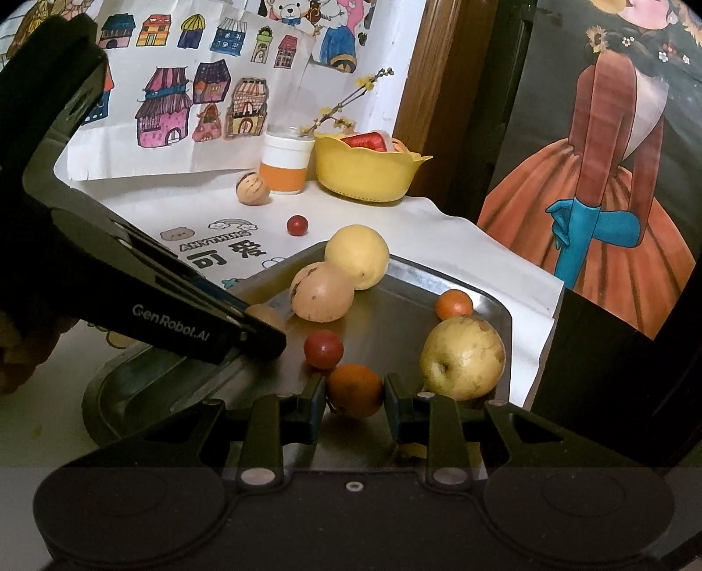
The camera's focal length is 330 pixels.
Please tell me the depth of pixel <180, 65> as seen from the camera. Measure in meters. I'd say 0.295 meters.
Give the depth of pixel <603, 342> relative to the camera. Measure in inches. Pixel <603, 342> sits about 26.9 inches away.
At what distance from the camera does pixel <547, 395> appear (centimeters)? Estimated at 82.8 centimeters.
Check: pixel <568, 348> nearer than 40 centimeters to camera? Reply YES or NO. NO
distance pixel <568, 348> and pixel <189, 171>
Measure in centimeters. 94.2 centimeters
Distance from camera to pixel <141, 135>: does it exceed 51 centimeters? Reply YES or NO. NO
